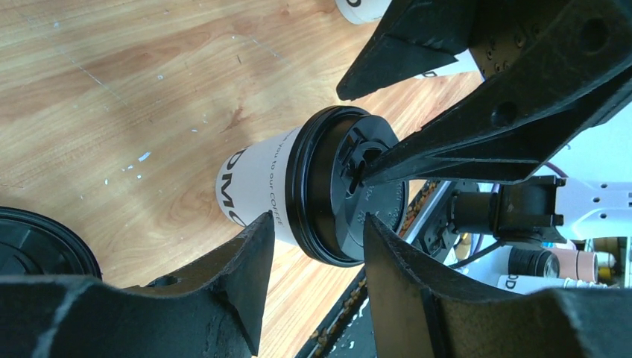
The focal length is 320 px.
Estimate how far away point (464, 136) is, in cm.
12.3
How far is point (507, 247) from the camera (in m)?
0.69
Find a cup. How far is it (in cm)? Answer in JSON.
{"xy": [293, 175], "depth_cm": 15.7}
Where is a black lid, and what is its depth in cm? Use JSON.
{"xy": [343, 138], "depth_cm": 15.5}
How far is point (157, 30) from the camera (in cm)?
21.3
